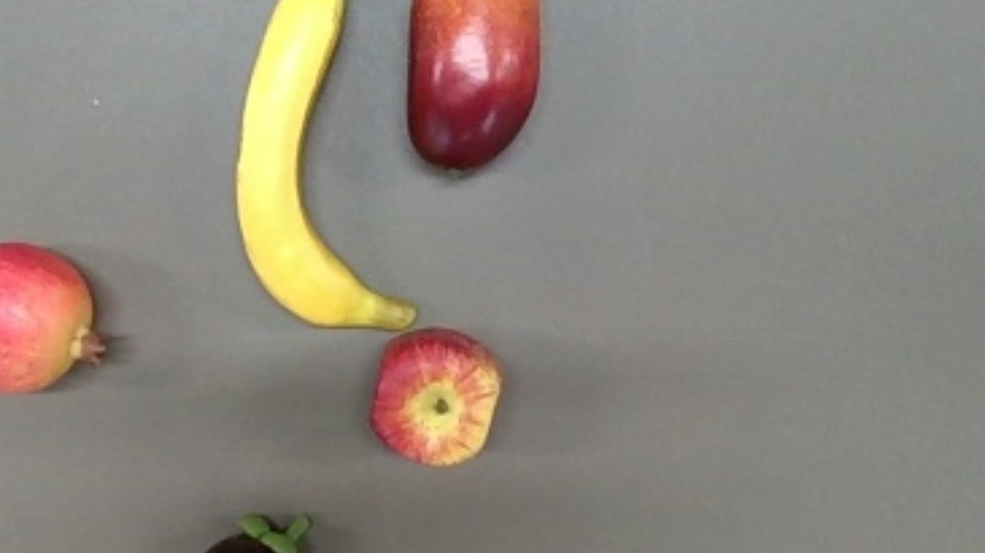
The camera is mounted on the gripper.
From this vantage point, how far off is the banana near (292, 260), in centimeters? 52.9 centimeters
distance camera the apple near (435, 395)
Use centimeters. 51.0 centimeters
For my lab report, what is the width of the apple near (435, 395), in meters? 0.057 meters
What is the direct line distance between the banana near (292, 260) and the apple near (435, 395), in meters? 0.099 meters
